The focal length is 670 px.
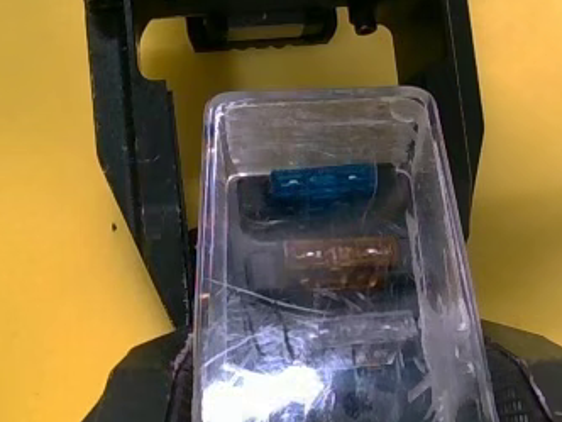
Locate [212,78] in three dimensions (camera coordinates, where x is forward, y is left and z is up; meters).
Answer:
(0.170, 0.017, 0.032)

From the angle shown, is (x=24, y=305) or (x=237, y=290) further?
(x=24, y=305)

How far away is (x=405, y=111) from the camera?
11.2 centimetres

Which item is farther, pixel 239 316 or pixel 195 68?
pixel 195 68

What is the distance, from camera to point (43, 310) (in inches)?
5.20

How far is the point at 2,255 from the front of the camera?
13.8cm

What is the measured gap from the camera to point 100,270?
0.451 ft

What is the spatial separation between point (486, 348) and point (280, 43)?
0.329ft

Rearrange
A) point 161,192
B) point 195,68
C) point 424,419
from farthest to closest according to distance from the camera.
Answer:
point 195,68, point 161,192, point 424,419

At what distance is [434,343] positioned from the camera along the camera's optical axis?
0.093m

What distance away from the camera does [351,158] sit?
0.113m

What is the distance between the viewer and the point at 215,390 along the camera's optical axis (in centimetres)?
8.6

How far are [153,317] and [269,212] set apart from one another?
0.040m

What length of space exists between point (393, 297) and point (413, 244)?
0.010 m

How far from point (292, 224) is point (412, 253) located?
0.019 meters

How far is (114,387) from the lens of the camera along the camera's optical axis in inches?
3.02

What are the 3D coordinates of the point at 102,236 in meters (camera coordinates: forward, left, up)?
(0.141, 0.038, -0.006)

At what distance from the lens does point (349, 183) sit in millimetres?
109

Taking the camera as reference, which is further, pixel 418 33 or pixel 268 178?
pixel 418 33

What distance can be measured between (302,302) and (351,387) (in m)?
0.015

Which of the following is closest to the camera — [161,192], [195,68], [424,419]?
[424,419]

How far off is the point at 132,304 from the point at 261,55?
0.076m

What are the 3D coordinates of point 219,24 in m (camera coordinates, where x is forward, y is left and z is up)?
(0.154, 0.014, 0.041)
